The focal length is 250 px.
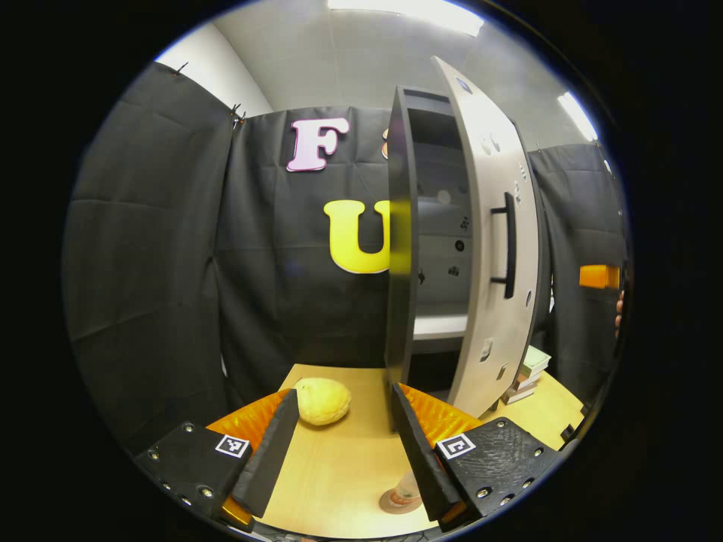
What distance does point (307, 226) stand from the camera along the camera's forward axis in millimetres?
935

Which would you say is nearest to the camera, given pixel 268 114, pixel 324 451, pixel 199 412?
pixel 324 451

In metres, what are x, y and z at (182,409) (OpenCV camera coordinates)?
(-0.761, 0.690, 0.642)

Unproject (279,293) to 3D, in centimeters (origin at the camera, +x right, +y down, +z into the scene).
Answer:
(-33.9, 10.9, 95.3)

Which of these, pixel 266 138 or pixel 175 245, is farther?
pixel 266 138

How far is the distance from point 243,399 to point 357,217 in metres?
1.19

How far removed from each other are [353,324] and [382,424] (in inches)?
18.87

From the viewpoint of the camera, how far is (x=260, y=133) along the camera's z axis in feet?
3.08

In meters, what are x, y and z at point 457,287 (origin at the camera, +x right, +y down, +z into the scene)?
(0.315, 0.062, 0.740)

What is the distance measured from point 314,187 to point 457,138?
0.61 meters

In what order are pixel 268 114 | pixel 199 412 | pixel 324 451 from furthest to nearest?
pixel 268 114, pixel 199 412, pixel 324 451

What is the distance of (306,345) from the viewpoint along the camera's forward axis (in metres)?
0.96

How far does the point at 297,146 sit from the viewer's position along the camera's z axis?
3.123 ft

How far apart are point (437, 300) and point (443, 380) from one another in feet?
0.94

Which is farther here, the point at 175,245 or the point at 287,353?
the point at 287,353

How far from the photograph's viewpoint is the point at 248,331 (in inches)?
38.00

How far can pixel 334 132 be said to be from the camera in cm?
94.5

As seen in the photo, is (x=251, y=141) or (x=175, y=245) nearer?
(x=175, y=245)

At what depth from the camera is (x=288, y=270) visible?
0.94 m

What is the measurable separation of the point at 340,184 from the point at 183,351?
3.451 feet

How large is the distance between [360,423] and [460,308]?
18.59 inches

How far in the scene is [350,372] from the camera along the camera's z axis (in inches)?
34.64

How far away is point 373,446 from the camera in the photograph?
0.44 m
